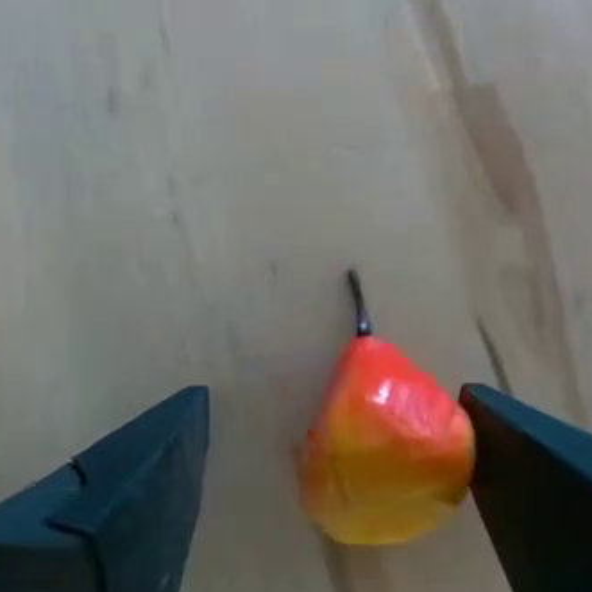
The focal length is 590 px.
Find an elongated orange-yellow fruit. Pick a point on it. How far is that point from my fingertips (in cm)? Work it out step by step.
Where the fingertips would meet: pixel (346, 418), depth ≈ 10.9 cm
Elongated orange-yellow fruit: pixel (390, 446), depth ≈ 9.0 cm
Forward = object depth − fingertip depth = 9.0 − 10.9 = -1.9 cm
Right of the fingertips ≈ 0.5 cm
Down from the fingertips ≈ 0.1 cm
Distance = √(forward² + right² + down²) = √((-1.9)² + 0.5² + 0.1²) = 2.0 cm
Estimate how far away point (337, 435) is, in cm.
9.3
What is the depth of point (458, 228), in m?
0.123
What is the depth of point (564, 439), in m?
0.080
